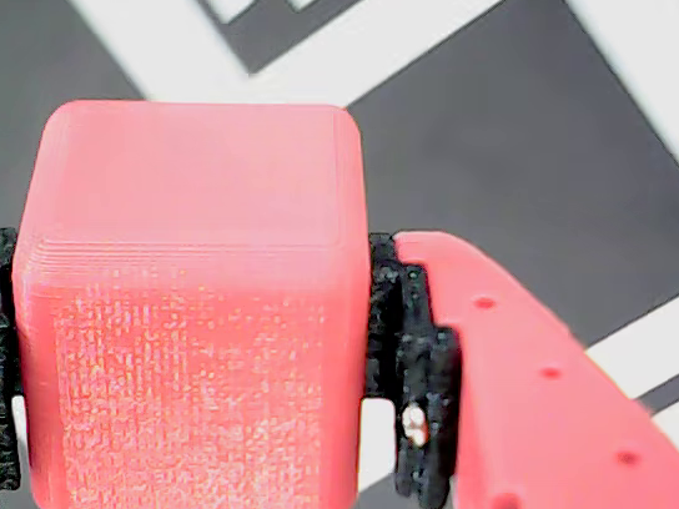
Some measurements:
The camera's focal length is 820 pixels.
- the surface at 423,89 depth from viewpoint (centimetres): 21.9
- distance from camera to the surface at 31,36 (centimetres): 22.4
